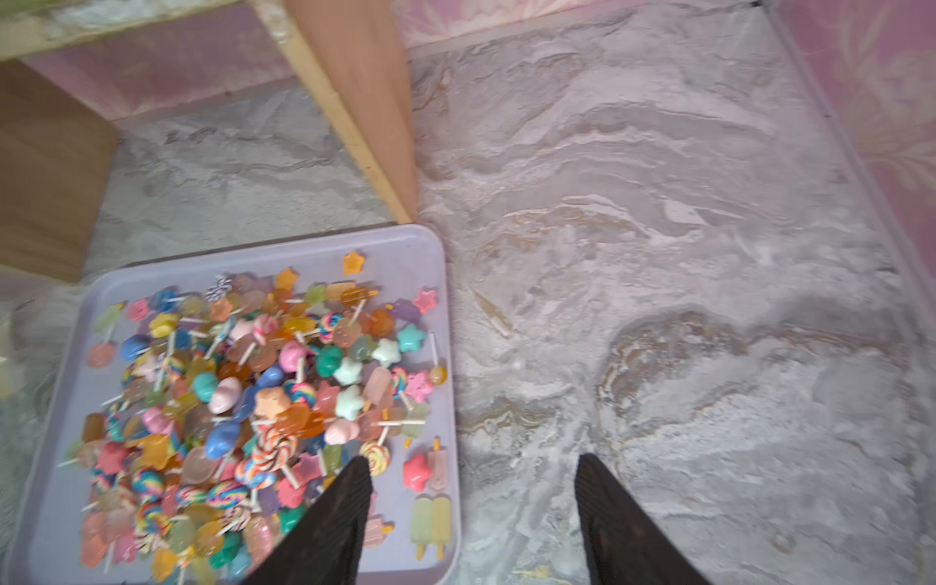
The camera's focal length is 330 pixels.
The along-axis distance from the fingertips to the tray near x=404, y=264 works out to 0.226 m.
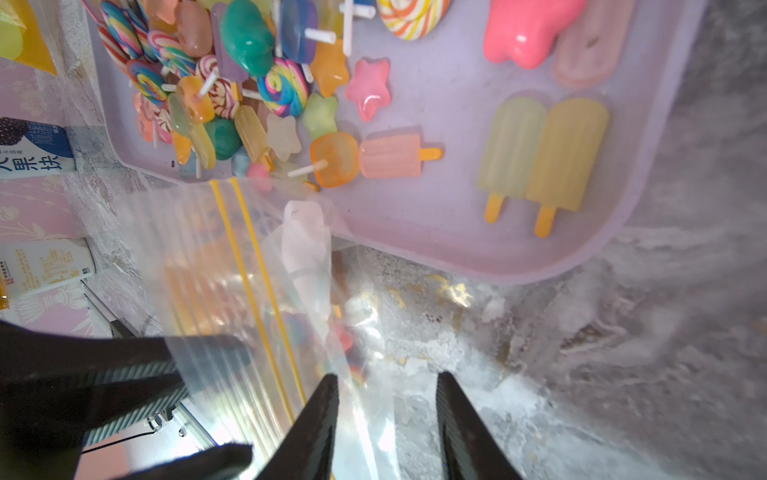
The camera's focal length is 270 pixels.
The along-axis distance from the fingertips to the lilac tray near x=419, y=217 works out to 0.038 m.
